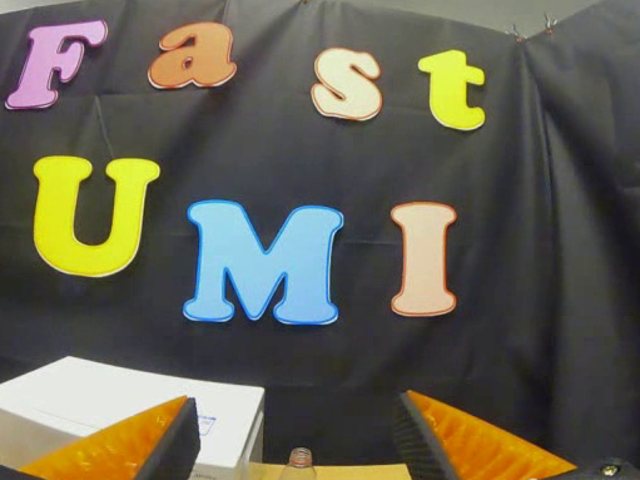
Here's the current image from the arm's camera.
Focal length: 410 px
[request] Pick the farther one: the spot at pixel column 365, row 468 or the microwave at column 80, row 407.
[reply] The spot at pixel column 365, row 468
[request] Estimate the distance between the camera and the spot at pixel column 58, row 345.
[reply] 83.6 centimeters
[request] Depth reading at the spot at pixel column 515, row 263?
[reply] 98.7 centimeters
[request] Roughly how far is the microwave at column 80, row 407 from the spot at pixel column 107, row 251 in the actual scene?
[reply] 50.9 centimeters
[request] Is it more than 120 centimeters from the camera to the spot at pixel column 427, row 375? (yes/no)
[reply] No
